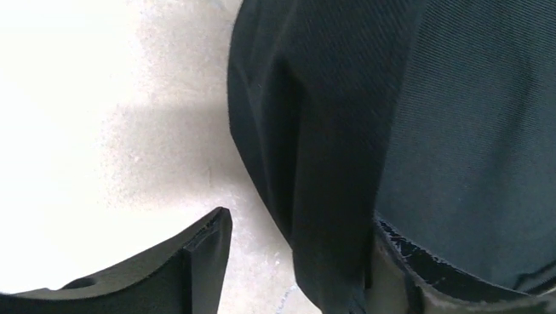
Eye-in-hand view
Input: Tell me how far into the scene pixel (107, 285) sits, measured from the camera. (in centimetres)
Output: ~7.3cm
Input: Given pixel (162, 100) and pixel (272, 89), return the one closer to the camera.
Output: pixel (272, 89)
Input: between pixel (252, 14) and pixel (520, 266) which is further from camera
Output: pixel (520, 266)
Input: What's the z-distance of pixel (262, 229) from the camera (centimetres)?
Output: ~19.7cm
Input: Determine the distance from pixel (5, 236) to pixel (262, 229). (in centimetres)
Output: ~10.8cm
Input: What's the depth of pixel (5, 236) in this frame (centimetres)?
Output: ~15.7cm
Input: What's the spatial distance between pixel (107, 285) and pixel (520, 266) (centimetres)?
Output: ~25.7cm
